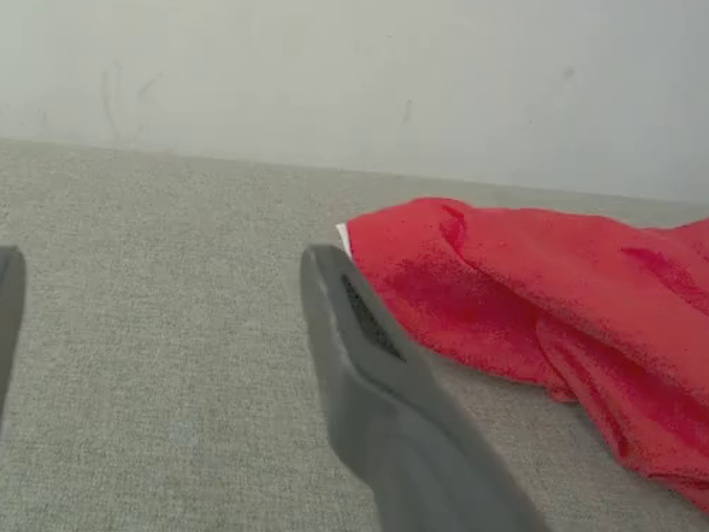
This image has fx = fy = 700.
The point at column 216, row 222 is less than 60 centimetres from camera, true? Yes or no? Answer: yes
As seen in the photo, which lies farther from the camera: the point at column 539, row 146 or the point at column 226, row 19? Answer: Between the point at column 226, row 19 and the point at column 539, row 146, the one that lies farther from the camera is the point at column 539, row 146.
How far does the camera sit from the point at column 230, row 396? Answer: The point at column 230, row 396 sits 26.7 centimetres from the camera.
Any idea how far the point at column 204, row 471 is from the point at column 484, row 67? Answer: Going straight from the point at column 204, row 471 to the point at column 484, row 67 covers 46.7 centimetres.
